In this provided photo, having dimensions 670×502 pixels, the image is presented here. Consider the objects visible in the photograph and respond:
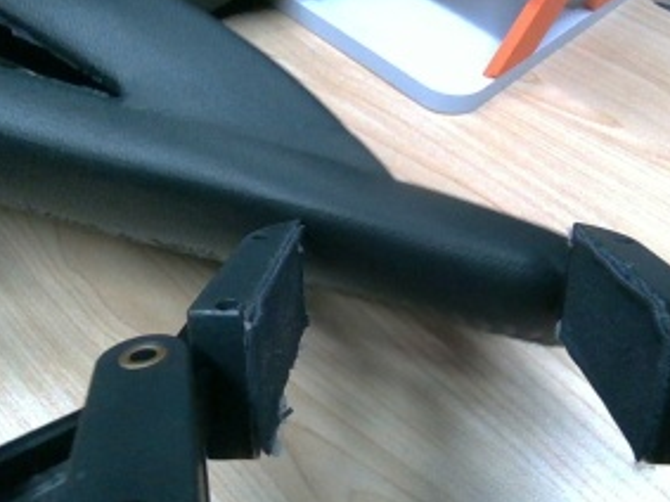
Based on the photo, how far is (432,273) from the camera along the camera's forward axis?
111mm

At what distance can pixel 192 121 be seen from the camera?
0.12 metres

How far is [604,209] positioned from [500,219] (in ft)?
0.43

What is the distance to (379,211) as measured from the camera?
109 mm

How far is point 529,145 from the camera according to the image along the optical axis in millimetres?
242

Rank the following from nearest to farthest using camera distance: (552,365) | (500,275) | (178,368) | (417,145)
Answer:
(178,368), (500,275), (552,365), (417,145)

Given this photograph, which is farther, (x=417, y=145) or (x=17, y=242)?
(x=417, y=145)

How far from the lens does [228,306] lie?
7.4 cm

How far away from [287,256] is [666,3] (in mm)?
382

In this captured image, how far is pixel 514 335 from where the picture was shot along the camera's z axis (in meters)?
0.13

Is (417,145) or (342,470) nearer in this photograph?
(342,470)

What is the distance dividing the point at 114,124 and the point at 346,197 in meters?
0.05

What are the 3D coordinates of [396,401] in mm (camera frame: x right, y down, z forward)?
(21, 50, 170)

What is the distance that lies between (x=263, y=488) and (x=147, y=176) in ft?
0.33

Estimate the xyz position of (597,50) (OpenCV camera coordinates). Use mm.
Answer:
(157, -120, 291)

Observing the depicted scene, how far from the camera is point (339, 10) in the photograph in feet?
0.92

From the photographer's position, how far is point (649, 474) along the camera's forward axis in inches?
6.24

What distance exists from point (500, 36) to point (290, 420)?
0.749 feet

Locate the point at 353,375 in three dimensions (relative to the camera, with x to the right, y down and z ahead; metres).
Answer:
(0.007, 0.042, 0.175)

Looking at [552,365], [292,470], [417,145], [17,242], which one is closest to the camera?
[292,470]

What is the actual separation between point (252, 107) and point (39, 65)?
88 millimetres

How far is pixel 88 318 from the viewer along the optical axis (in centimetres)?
18.5

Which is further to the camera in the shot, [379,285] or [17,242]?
[17,242]
